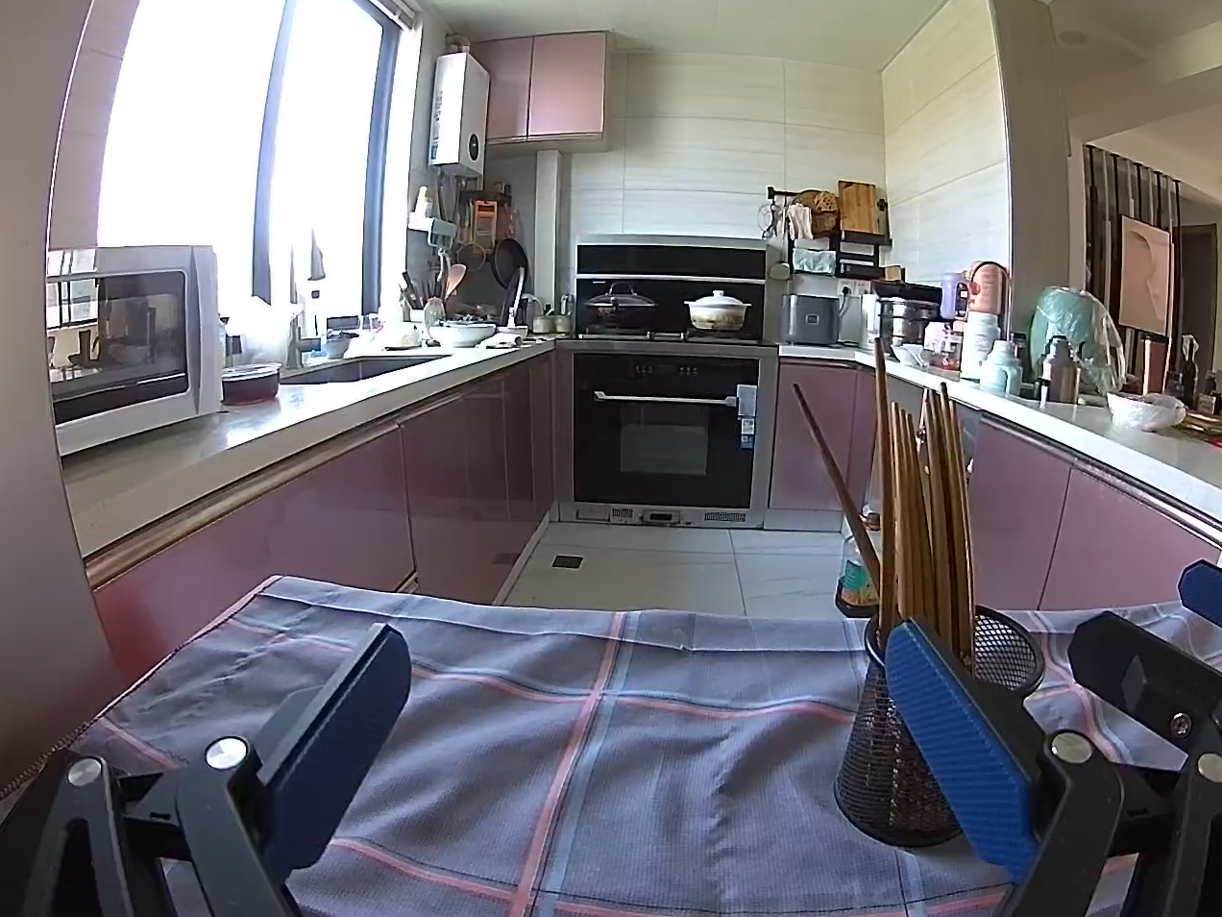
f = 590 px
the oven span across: 2.8 ft
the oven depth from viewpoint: 7.9 ft
